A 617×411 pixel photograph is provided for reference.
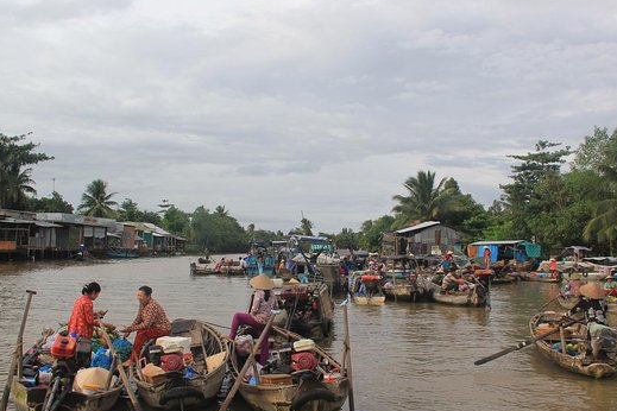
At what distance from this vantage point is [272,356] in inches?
309

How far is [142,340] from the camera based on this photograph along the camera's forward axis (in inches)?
315

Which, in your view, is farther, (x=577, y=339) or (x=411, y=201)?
(x=411, y=201)

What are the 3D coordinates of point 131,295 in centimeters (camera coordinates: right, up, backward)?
(-692, -352, -2251)

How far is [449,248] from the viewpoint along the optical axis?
37.5m

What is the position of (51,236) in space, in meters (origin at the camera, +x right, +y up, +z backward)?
(-19.39, -2.40, -43.70)

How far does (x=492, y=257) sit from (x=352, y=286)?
14.7 m

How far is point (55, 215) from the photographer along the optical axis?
45.9 meters

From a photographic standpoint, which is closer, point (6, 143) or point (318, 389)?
point (318, 389)

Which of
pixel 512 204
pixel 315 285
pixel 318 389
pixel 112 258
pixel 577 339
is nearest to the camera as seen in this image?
pixel 318 389

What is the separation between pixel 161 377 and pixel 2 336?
7.32 metres

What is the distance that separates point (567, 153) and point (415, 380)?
114 feet

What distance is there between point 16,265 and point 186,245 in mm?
43227

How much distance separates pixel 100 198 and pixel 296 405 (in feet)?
204

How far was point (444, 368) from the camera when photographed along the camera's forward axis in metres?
10.3

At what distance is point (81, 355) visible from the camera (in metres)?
6.80

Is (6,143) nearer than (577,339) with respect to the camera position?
No

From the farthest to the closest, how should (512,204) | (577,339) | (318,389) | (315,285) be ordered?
(512,204), (315,285), (577,339), (318,389)

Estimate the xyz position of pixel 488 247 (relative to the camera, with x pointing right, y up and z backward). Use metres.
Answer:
(10.93, -2.58, -34.69)

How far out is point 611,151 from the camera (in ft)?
96.4

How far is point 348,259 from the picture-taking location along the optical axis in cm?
3140

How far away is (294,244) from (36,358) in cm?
1641

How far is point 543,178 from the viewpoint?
38881 mm
